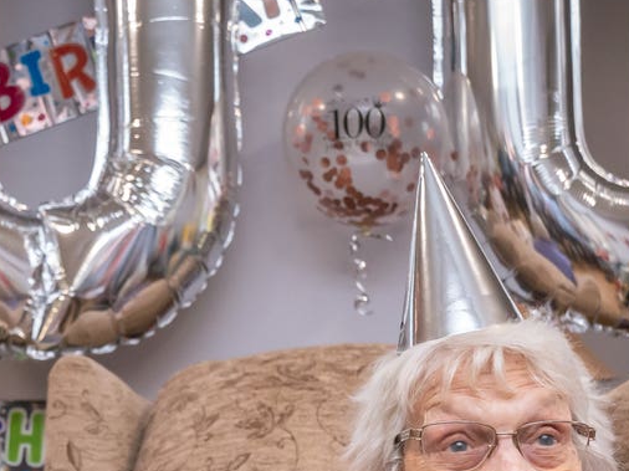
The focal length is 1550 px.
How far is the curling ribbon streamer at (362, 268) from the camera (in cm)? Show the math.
Edges: (386, 232), (359, 315)
Actual size ≈ 15.3 cm
Size in pixels = √((386 − 359)² + (315 − 232)²) = 87 px
Depth = focal length × actual size / size in pixels = 1550 × 15.3 / 87 = 272.6 cm
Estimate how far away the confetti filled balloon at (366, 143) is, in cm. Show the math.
Edges: (363, 52), (363, 234)
Actual size ≈ 29.2 cm
Size in pixels = 234 − 52 = 182 px
Depth = focal length × actual size / size in pixels = 1550 × 29.2 / 182 = 248.7 cm
